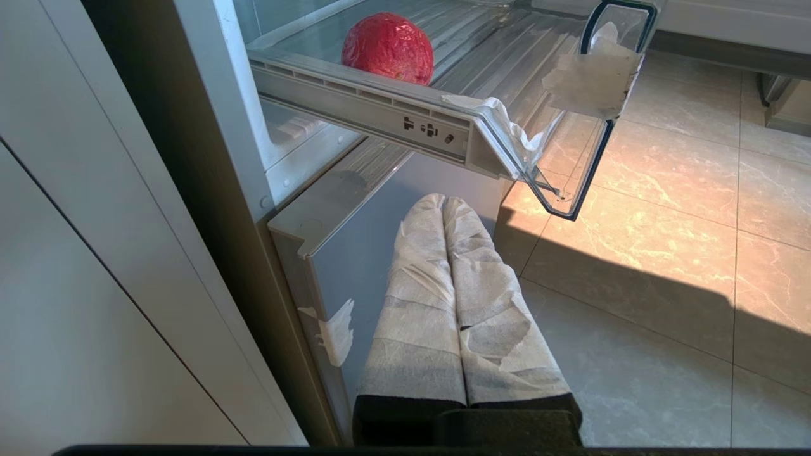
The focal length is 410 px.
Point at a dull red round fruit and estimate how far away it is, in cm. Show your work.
Position in the image: (387, 45)
Endpoints: (347, 34), (432, 55)
Apparent span = √((432 - 347)² + (55 - 34)²) = 88 px
True span ≈ 7.1 cm
Distance from the camera = focal length × true span / apparent span = 410 × 7.1 / 88 = 33.1 cm
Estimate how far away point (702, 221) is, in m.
1.534
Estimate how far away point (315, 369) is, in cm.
50.0
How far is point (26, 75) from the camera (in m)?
0.192
